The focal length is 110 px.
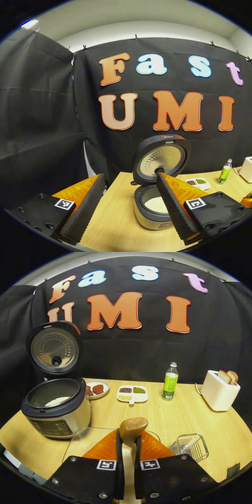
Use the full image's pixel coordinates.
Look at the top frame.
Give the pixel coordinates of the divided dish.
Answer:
(198, 182)

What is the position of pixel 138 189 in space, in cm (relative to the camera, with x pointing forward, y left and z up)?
(40.4, -5.0, -30.7)

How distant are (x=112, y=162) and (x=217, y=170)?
98.7 cm

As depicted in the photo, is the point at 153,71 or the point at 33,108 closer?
the point at 33,108

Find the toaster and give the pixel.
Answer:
(251,168)

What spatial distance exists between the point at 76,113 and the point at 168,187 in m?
1.044

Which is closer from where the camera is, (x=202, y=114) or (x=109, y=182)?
(x=202, y=114)

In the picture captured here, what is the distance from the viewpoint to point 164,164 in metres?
0.380

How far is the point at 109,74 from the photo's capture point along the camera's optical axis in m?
0.857

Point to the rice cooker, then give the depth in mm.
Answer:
(155, 206), 357 mm

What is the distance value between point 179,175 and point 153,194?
1.433 feet

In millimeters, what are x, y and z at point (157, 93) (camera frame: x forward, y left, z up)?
(757, -228, 270)

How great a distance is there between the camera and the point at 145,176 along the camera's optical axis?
14.84 inches

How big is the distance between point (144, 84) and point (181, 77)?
0.982 feet

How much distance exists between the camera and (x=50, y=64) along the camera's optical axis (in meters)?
0.628

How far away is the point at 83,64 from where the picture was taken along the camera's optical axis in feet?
3.032

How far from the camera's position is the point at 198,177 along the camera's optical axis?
62.5 centimetres

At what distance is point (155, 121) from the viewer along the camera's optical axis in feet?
2.594

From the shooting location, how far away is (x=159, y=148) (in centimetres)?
33.3

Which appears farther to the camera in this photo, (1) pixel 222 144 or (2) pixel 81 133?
(2) pixel 81 133
